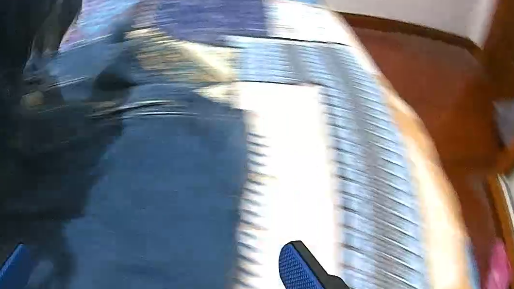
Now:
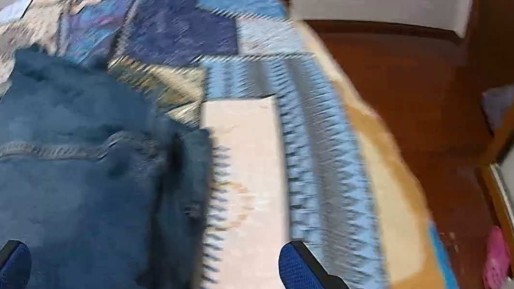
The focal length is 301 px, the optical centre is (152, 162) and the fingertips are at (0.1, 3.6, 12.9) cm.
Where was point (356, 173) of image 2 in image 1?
[402, 175]
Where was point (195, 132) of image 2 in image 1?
[227, 114]
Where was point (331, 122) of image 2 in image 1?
[375, 119]
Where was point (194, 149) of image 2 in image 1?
[226, 132]
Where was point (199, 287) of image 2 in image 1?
out of view
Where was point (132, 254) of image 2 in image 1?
[156, 253]
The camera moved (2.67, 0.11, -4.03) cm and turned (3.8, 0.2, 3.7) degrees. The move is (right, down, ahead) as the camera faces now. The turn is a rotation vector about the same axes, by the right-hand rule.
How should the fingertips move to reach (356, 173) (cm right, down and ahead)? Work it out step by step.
In image 1: (402, 175)
Lens distortion: too large to triangulate
Depth by eye ≈ 23.9 cm
Right of the camera ≈ 19.5 cm
Down from the camera ≈ 1.1 cm
From the fingertips = (right, down, depth) - fingertips = (19.5, 1.1, 23.9) - (0.1, 3.6, 12.9) = (19.4, -2.5, 11.0) cm
Would the fingertips close on that exact spot? no
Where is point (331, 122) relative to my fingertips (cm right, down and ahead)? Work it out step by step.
In image 1: (375, 119)
Lens distortion: too large to triangulate
Depth by eye ≈ 28.9 cm
Right of the camera ≈ 19.9 cm
Down from the camera ≈ -4.4 cm
From the fingertips = (right, down, depth) - fingertips = (19.9, -4.4, 28.9) - (0.1, 3.6, 12.9) = (19.8, -8.0, 16.0) cm
Would the fingertips close on that exact spot? no
